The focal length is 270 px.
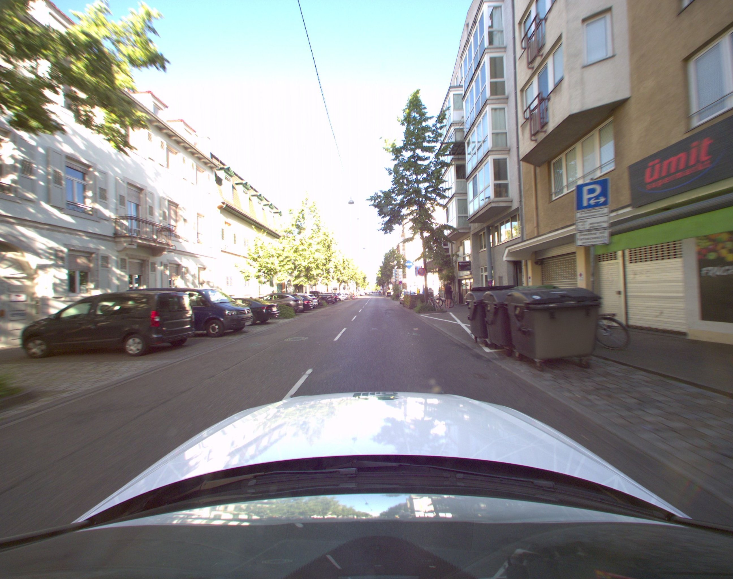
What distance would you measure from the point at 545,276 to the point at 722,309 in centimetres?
694

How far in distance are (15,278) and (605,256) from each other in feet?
68.1

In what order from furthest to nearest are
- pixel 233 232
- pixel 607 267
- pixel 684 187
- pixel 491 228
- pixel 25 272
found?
1. pixel 233 232
2. pixel 491 228
3. pixel 25 272
4. pixel 607 267
5. pixel 684 187

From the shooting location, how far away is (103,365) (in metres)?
6.59

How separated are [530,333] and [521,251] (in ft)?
30.0

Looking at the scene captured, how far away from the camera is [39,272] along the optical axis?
10.2 m

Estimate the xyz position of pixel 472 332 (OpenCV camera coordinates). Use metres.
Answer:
(2.84, 1.25, 7.69)

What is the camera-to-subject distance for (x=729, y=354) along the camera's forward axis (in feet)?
16.3

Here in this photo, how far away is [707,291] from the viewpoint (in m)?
6.15

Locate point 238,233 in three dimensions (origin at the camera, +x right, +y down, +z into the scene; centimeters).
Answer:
(-1214, -486, 2500)

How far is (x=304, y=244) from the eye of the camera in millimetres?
29481

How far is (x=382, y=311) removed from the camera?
20.6 meters

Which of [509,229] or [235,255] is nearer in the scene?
[509,229]

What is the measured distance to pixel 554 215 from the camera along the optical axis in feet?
36.9

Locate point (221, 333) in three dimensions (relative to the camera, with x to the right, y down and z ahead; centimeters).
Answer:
(-573, 172, 1044)

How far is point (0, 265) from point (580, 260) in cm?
2003

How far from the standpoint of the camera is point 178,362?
6.81 meters

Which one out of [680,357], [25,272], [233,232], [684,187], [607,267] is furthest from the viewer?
[233,232]

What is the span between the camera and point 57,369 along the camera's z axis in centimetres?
621

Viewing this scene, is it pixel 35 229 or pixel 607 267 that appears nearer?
pixel 607 267

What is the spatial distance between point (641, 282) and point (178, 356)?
520 inches

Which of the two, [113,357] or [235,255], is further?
[235,255]

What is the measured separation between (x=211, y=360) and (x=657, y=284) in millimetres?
12048
